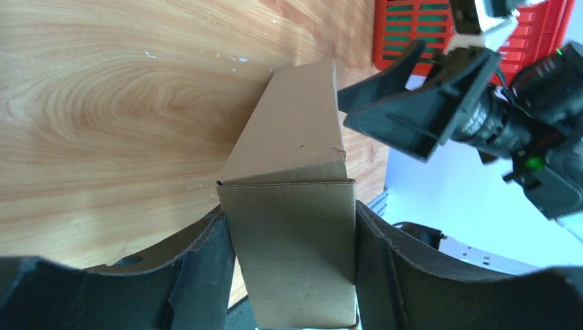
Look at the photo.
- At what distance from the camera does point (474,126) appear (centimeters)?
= 28.1
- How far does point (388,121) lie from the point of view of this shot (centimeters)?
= 25.4
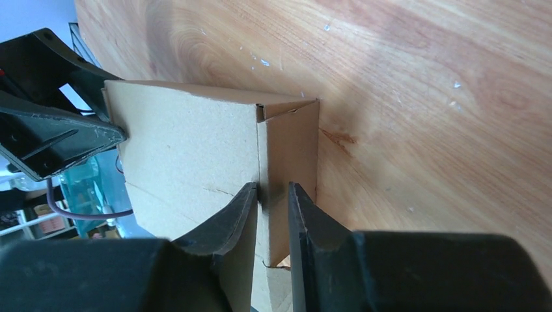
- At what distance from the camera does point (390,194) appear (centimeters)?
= 14.5
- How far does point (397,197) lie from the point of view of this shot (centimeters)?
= 14.2
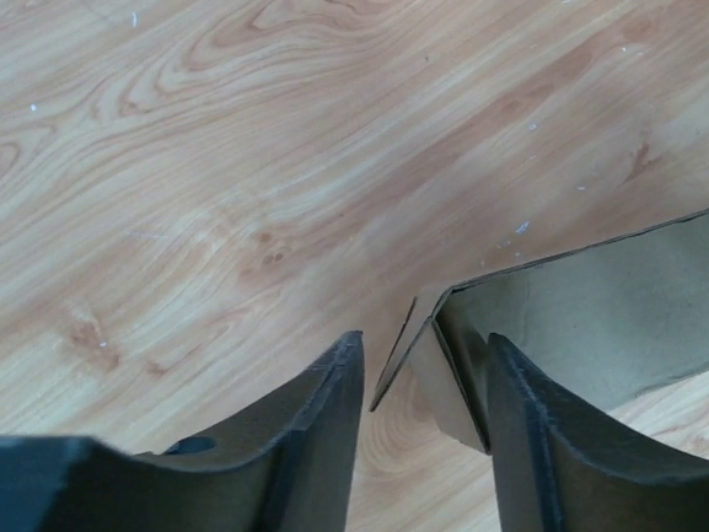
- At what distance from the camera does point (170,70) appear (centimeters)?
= 27.8
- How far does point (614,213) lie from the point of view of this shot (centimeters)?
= 25.6
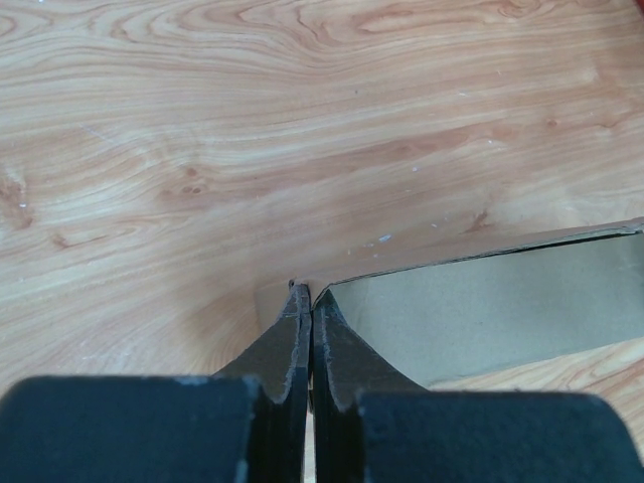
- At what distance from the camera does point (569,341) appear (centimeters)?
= 19.6
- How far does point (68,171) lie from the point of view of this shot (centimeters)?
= 23.1
